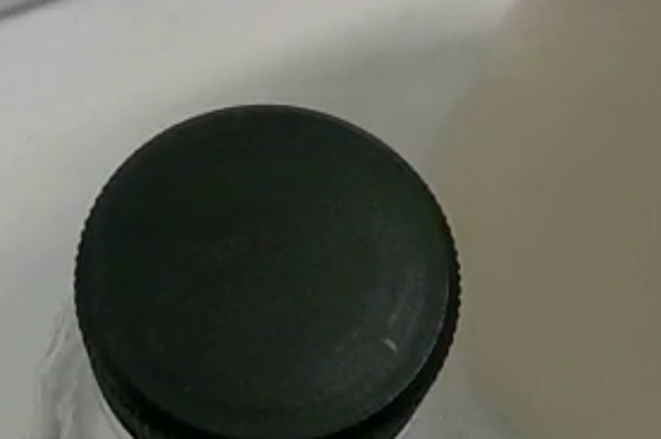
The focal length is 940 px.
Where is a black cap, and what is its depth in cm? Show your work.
Location: (270, 268)
Endpoints: (75, 298), (456, 298)
Size in pixels = 456 - 75 = 381 px
Physical size ≈ 3.4 cm
Distance from the camera = focal length · physical size / size in pixels = 940 · 3.4 / 381 = 8.4 cm
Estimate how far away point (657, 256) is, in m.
0.189
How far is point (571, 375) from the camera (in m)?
0.233
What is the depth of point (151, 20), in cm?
31.1
